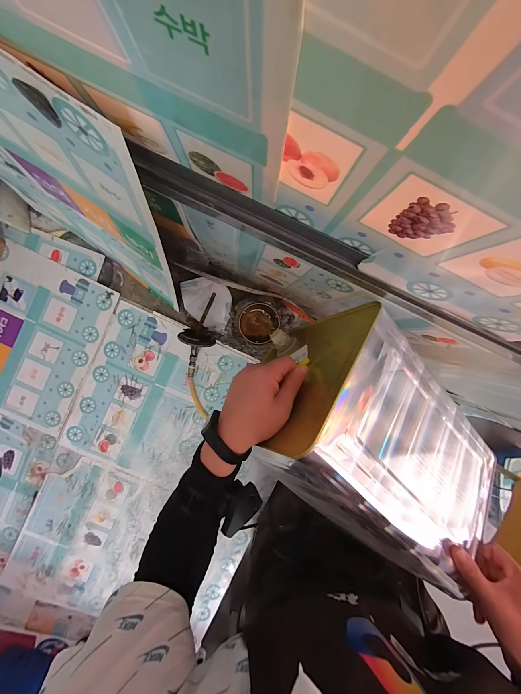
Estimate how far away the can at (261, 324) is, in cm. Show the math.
Edges: (258, 302), (258, 345)
Real size ≈ 9.4 cm
Size in pixels = 345 - 302 = 43 px
Focal length ≈ 260 px
Depth = focal length · real size / size in pixels = 260 · 9.4 / 43 = 56.8 cm
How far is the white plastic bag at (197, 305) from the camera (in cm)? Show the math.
Edges: (210, 279), (210, 331)
Real size ≈ 12.0 cm
Size in pixels = 331 - 279 = 52 px
Depth = focal length · real size / size in pixels = 260 · 12.0 / 52 = 60.0 cm
